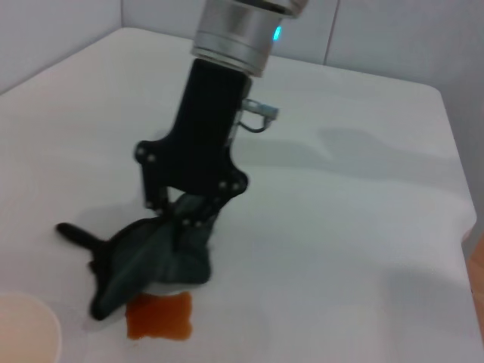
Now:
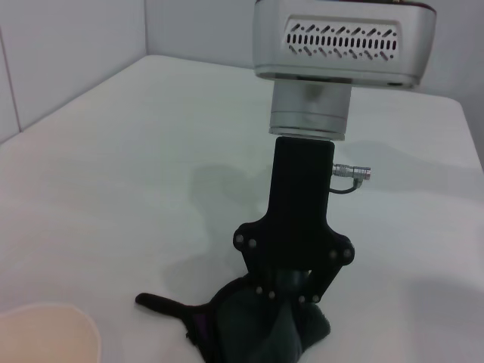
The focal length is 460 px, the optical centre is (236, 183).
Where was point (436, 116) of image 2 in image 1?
[415, 104]
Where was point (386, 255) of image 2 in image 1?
[362, 245]
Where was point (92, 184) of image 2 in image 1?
[59, 162]
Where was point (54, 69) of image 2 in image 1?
[21, 38]
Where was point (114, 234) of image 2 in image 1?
[81, 216]
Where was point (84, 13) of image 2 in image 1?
out of view
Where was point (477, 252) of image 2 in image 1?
[452, 244]
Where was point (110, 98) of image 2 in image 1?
[81, 71]
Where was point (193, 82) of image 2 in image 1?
[169, 57]
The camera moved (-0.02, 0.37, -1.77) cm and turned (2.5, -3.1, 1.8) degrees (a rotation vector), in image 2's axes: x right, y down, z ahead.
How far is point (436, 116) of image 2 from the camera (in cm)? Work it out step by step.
Same point in image 1: (415, 104)
Lens distortion: small
Corrected for the turn = (415, 104) rotated by (-2.5, 3.1, -1.8) degrees = (441, 117)
Shift in x = 441 - 436 = 5 px, too small to triangulate
Depth by eye ≈ 74.9 cm
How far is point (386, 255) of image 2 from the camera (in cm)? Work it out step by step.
Same point in image 1: (362, 245)
Lens distortion: small
Corrected for the turn = (362, 245) rotated by (-2.5, 3.1, -1.8) degrees = (392, 262)
Shift in y = 262 - 255 = 7 px, too small to triangulate
Depth by eye ≈ 45.3 cm
